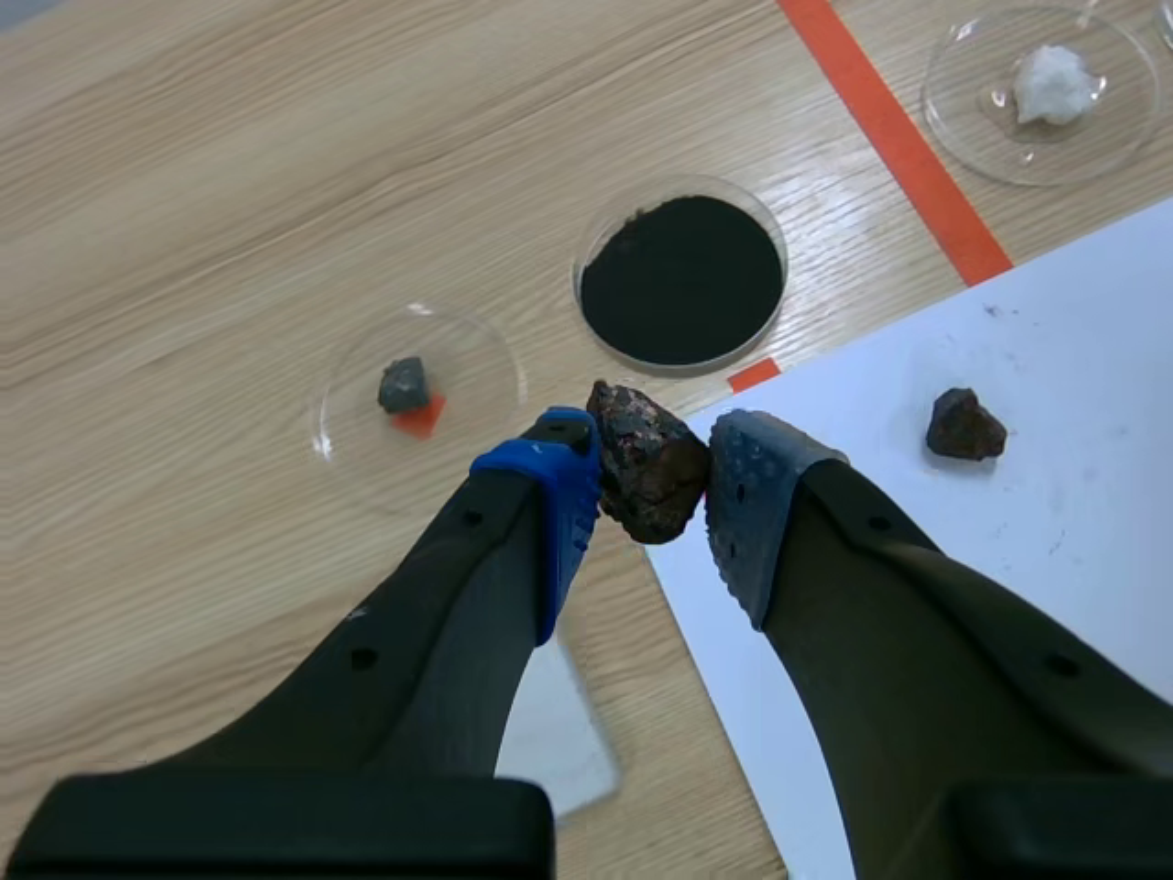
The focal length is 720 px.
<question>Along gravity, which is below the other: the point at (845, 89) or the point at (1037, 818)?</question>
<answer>The point at (845, 89)</answer>
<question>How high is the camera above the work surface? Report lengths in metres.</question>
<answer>0.274 m</answer>
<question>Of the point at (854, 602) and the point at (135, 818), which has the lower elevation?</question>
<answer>The point at (854, 602)</answer>
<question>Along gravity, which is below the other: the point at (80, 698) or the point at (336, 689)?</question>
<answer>The point at (80, 698)</answer>
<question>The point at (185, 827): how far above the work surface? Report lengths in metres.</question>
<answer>0.227 m</answer>
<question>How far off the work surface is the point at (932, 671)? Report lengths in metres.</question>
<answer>0.183 m</answer>
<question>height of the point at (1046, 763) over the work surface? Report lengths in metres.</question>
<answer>0.198 m</answer>
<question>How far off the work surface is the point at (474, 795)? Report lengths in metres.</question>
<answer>0.223 m</answer>
